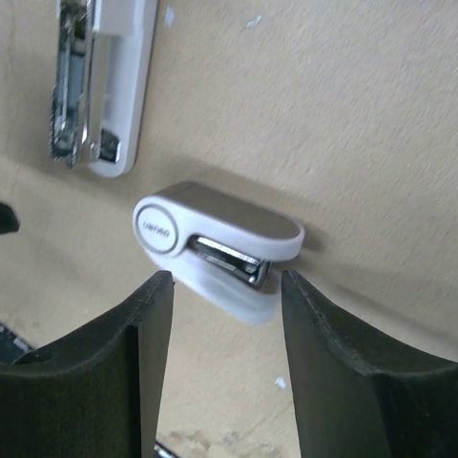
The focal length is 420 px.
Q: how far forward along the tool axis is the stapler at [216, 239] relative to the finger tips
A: approximately 1.3 cm
